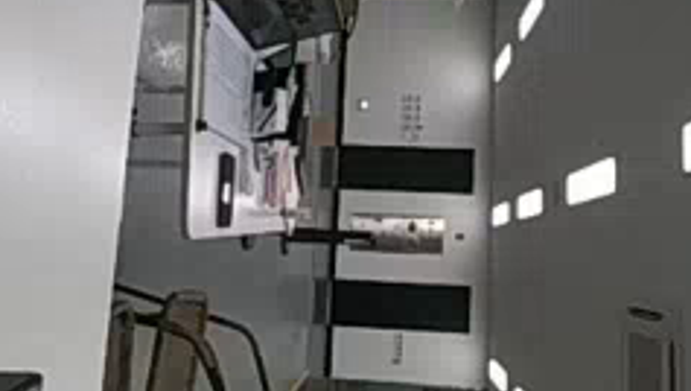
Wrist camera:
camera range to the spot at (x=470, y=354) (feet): 34.8
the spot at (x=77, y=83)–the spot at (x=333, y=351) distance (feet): 35.2
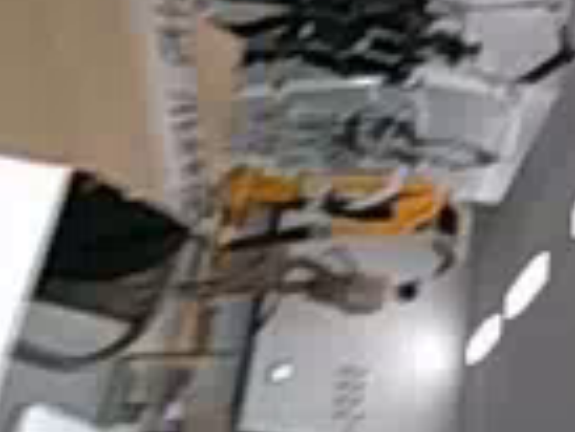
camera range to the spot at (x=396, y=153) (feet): 14.2
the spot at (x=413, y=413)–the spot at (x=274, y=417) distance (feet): 4.3
